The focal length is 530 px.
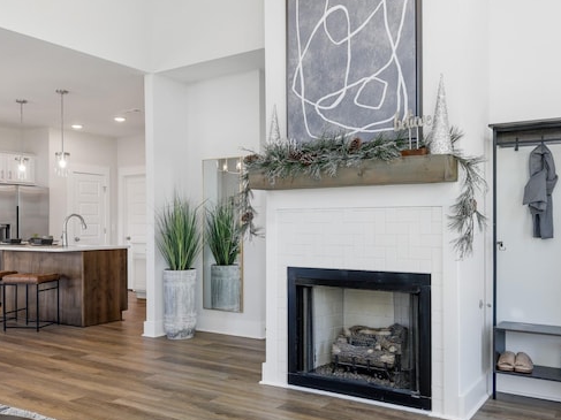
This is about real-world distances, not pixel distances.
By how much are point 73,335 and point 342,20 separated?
4282 mm

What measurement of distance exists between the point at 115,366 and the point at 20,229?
15.8ft

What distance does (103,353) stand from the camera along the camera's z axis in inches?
192

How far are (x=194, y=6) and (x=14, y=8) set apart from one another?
164 cm

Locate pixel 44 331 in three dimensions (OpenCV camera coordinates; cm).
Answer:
(-261, 136, 596)

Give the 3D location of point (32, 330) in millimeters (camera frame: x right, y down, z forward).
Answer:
(-2770, 1357, 6027)

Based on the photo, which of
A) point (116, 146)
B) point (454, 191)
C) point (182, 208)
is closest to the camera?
point (454, 191)

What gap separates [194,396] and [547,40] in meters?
3.41

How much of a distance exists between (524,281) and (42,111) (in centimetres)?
675

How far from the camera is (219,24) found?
515 cm

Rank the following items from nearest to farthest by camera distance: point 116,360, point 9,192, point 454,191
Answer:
point 454,191 → point 116,360 → point 9,192

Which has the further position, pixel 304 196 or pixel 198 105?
pixel 198 105

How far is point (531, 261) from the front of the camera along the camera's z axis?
11.9 feet

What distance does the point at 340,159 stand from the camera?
3399mm

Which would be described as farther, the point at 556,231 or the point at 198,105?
the point at 198,105

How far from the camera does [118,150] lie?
9874 mm

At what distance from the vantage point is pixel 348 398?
3.50 meters

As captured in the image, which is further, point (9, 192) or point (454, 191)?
point (9, 192)

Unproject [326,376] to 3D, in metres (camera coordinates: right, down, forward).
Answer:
(0.32, 1.16, 3.64)

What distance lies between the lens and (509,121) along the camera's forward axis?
12.1 ft

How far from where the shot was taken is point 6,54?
5138mm

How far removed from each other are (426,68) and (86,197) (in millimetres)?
7343

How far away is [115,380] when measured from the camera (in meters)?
4.02
